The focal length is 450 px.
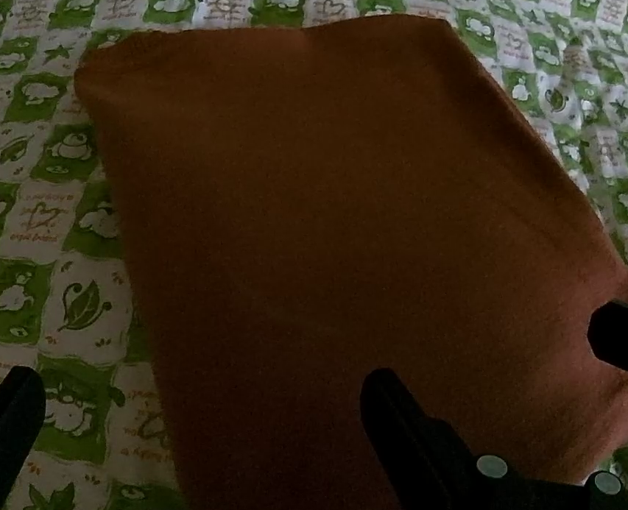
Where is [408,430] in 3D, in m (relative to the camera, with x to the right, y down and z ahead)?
(0.021, 0.036, 0.090)

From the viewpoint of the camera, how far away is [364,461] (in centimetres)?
15.0

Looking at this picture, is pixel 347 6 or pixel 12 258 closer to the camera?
pixel 12 258

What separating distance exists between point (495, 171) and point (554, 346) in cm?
9.7

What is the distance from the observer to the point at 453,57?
0.840 feet

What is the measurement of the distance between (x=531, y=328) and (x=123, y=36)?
12.33 inches

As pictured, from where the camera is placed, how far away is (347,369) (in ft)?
0.541

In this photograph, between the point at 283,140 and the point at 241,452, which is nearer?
the point at 241,452

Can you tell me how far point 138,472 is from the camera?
16.0 cm

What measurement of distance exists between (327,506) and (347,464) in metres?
0.016

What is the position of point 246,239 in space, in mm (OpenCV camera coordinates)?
(-28, -6, 185)

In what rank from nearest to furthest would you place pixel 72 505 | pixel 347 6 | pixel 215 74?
pixel 72 505 → pixel 215 74 → pixel 347 6

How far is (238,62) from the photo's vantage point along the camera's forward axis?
0.811 feet

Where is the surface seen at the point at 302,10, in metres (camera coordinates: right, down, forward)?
(0.000, -0.182, 0.308)

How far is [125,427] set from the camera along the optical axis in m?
0.168

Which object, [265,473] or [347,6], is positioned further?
[347,6]

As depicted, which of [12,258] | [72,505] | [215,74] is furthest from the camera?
[215,74]

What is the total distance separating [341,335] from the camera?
0.171 m

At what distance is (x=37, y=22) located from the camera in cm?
27.8

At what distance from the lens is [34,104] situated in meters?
0.248

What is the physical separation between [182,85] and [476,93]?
6.69 inches

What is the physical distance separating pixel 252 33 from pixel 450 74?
126 millimetres

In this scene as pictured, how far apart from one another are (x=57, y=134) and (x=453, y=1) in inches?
13.19
